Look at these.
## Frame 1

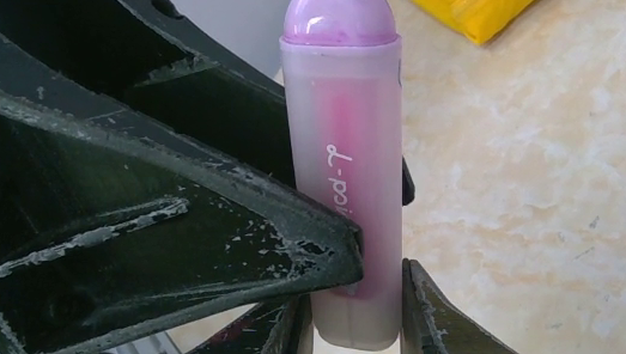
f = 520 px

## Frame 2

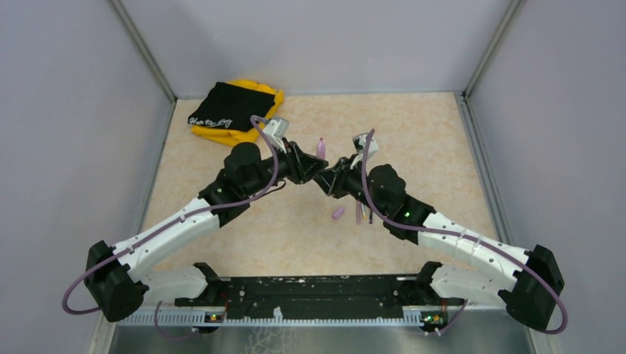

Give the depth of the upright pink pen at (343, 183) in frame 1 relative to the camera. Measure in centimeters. Somewhere near 12.0 cm.
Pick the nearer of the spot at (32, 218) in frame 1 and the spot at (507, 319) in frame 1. That would be the spot at (32, 218) in frame 1.
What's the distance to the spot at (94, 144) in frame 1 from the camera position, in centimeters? The camera is 10.3 cm from the spot at (94, 144) in frame 1.
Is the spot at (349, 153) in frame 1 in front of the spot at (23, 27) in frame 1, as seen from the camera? Yep.
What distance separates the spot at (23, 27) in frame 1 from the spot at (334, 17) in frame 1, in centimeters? My estimate is 8.3 cm.
